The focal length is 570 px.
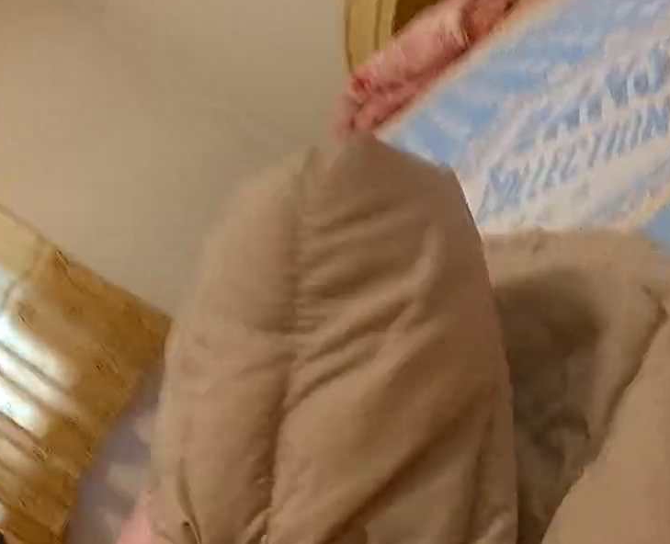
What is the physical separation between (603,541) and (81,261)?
2.141 meters

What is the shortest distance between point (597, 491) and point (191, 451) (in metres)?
0.080

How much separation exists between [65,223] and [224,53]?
0.934 metres

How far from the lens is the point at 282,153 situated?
256.1 centimetres

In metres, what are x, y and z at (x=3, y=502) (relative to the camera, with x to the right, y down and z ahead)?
(-1.098, 0.610, 1.461)

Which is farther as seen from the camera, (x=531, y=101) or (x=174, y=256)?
(x=174, y=256)

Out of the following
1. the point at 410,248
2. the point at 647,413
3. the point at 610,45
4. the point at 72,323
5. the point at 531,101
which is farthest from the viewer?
the point at 72,323

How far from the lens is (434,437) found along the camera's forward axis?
0.323 ft

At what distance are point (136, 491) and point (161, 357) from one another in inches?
18.75

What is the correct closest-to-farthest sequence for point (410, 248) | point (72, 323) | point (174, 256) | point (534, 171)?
point (410, 248) < point (534, 171) < point (72, 323) < point (174, 256)

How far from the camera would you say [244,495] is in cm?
10.0

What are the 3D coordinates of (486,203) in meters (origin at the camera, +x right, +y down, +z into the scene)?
(0.115, -0.056, 0.429)

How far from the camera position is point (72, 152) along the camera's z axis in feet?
6.892

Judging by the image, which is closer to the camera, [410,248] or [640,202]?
[410,248]

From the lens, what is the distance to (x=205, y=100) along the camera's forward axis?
247.5cm

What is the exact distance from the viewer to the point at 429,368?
10.2cm

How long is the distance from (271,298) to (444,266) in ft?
0.114

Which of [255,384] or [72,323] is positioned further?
[72,323]

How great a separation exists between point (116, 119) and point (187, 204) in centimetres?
51.9

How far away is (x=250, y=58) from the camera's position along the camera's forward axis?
225.1 cm

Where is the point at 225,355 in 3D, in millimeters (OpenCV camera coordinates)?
(-23, 16, 114)

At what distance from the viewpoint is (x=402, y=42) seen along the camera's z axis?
132.0 cm

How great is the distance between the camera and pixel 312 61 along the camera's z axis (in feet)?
6.996
